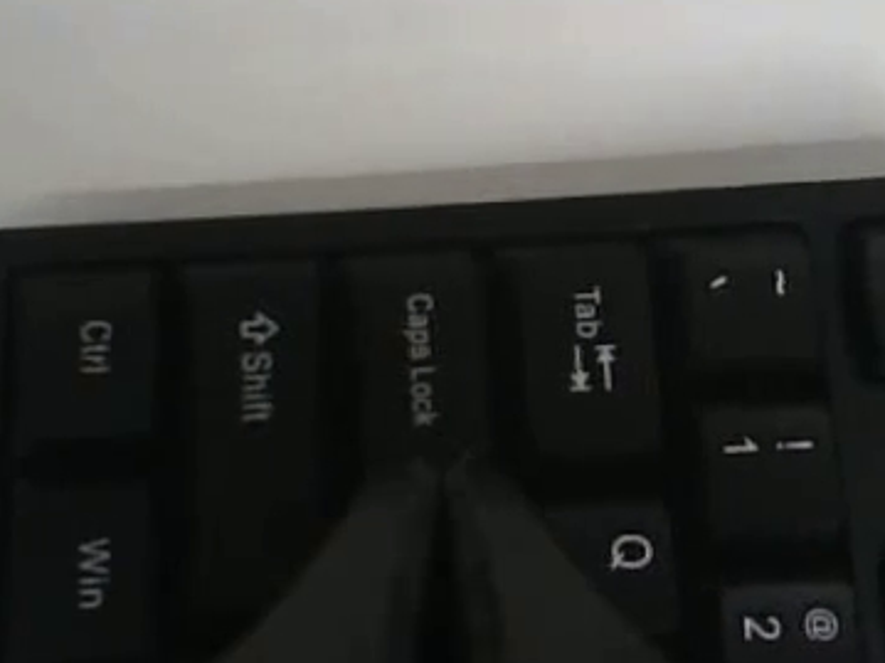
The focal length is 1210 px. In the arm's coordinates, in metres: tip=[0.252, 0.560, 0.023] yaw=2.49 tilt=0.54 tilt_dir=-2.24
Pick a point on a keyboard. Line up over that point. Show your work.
Keyboard: at (87, 580)
Spot straight below the gripper: (429, 588)
Gap right in the image ≈ -0.038 m
Gap up in the image ≈ 0.001 m
Image right, in the arm's axes = (cos(yaw), sin(yaw)) = (cos(2.49), sin(2.49)) = (-0.795, 0.606)
Image up, in the arm's axes = (-sin(yaw), cos(yaw)) = (-0.606, -0.795)
Move = gap right · image right + gap up · image up = -0.038 · (-0.795, 0.606) + 0.001 · (-0.606, -0.795) = (0.030, -0.024) m
New position = tip + move = (0.252, 0.560) + (0.030, -0.024) = (0.282, 0.536) m
Length of the move = √(0.030² + (-0.024)²) = 0.038 m
Lined up to begin with (within 0.02 m)? 0.038 ≥ 0.02, so no
